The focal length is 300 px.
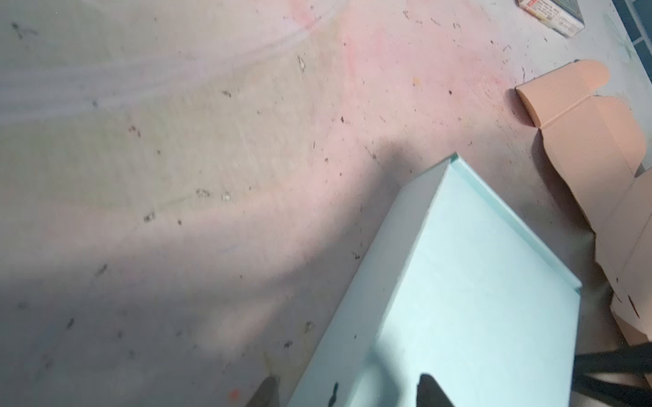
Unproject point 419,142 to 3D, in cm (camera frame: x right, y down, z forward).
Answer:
(6.2, -3.6, 19.8)

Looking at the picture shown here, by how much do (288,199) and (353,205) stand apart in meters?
0.036

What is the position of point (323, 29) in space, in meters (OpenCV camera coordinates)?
(-0.001, -0.100, 0.192)

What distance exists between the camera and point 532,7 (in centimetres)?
31.8

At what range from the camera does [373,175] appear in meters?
0.175

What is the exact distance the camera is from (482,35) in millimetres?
273

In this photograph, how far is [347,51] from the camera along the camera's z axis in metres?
0.195

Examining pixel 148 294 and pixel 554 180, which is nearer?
pixel 148 294

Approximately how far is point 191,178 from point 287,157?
0.045 meters

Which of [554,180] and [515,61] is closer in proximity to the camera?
[554,180]

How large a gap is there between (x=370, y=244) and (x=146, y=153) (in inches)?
4.29

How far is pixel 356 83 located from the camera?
19.0 centimetres

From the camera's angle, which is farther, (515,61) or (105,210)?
(515,61)

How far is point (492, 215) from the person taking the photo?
14.7 cm

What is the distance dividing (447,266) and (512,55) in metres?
0.260

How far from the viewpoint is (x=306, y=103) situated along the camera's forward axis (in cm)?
17.0

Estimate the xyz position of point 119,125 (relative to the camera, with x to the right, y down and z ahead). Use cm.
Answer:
(-8.3, -2.9, 13.0)

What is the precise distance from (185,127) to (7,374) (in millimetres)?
97

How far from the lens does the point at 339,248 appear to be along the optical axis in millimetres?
153

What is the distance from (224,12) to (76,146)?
94mm

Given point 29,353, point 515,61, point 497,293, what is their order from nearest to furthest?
1. point 29,353
2. point 497,293
3. point 515,61

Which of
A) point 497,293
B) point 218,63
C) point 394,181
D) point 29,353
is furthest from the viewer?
point 394,181

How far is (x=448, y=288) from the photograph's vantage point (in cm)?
12.1
